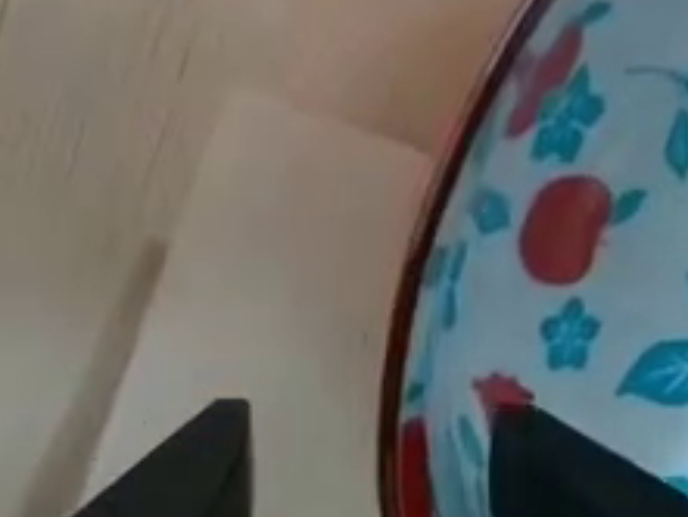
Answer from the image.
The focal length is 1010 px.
[request] Where along the depth axis is the spot at pixel (63, 499), counting from the camera?
[reply] 13 cm
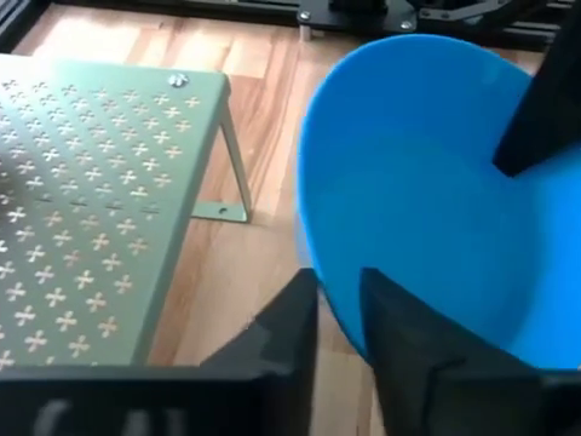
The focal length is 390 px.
[request] Where along the depth axis is the spot at pixel (287, 109), counting from the camera?
[reply] 34 cm
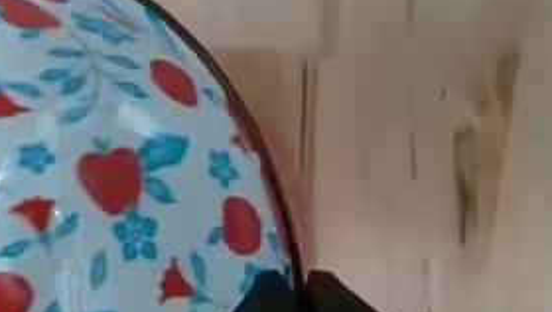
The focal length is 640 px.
[request] Where along the depth axis is the spot at pixel (320, 192), counting from the camera?
[reply] 17 cm
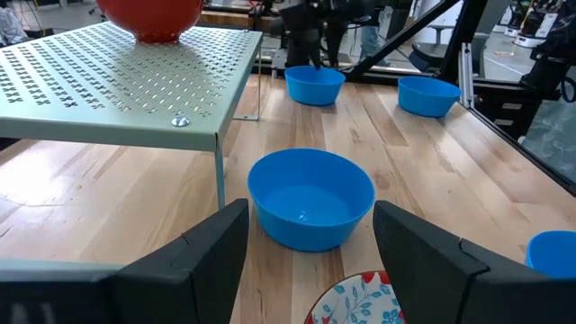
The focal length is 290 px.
[request] Where along the depth axis is the spot at pixel (456, 112), counting from the camera?
[reply] 63 cm
